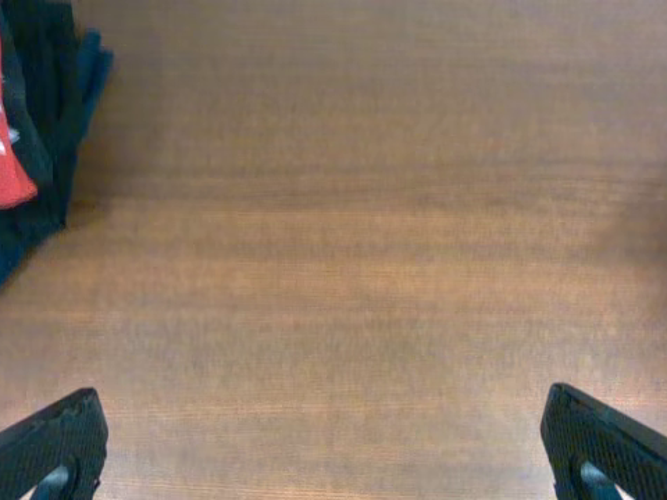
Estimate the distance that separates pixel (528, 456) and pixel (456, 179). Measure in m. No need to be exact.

approx 0.23 m

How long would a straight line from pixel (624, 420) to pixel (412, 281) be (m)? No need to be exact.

Just about 0.30 m.

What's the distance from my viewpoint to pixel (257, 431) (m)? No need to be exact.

About 0.33 m.

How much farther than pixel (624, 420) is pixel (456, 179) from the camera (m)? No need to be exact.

by 0.33 m

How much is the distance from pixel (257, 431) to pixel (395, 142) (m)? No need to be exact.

They're about 0.28 m apart.

